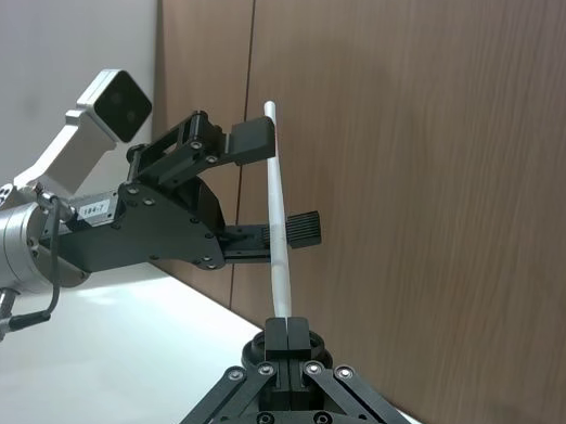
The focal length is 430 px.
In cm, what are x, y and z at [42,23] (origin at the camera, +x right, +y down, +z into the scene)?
(-45.8, -36.1, 79.5)

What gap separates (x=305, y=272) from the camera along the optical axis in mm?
627

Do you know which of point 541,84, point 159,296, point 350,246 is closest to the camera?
point 541,84

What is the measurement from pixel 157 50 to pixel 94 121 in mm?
723

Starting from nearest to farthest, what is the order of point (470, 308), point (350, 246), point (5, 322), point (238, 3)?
point (5, 322) < point (470, 308) < point (350, 246) < point (238, 3)

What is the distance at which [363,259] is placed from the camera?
21.57 inches

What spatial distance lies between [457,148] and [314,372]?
384 mm

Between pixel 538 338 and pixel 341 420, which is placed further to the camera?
pixel 538 338

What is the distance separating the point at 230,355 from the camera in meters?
0.597

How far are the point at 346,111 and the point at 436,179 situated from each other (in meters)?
0.156

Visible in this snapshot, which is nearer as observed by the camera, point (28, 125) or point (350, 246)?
point (350, 246)

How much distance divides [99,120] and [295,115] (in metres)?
0.376

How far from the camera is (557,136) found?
390 mm

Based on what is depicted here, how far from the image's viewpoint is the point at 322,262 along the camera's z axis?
601 millimetres

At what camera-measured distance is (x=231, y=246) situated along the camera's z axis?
246 mm

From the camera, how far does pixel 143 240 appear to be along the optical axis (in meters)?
0.226

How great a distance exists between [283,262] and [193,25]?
775mm

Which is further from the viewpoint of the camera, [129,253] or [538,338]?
[538,338]

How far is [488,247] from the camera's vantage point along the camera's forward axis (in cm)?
43.4

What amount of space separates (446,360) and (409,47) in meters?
0.352

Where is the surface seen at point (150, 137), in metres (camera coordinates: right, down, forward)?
(-0.308, -0.173, 0.978)

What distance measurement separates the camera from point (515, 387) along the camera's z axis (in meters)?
0.418

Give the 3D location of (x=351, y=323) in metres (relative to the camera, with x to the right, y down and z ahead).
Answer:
(0.091, 0.148, 0.565)
